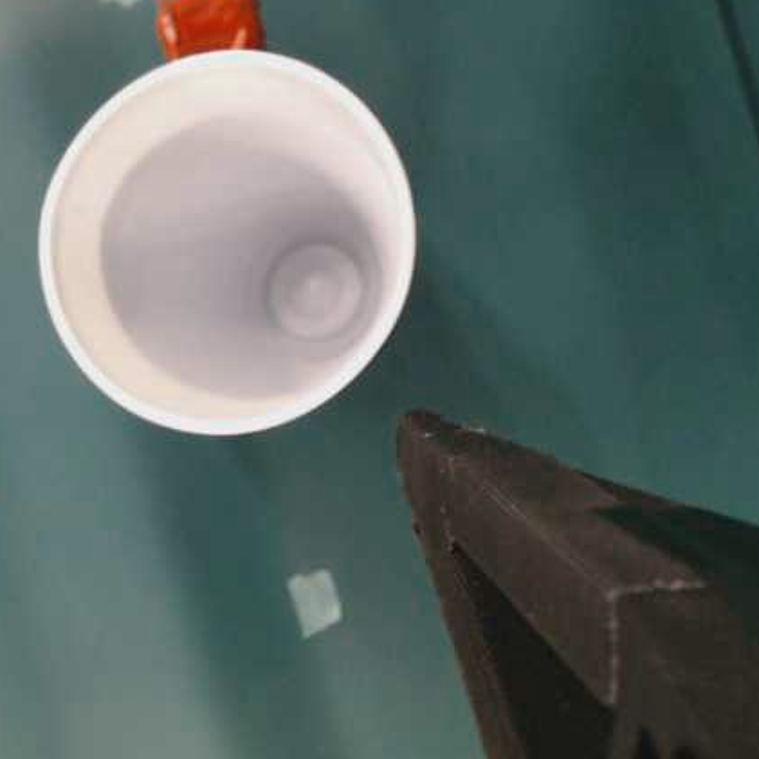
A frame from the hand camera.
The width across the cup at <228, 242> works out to 79 mm.
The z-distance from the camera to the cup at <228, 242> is 287 mm.
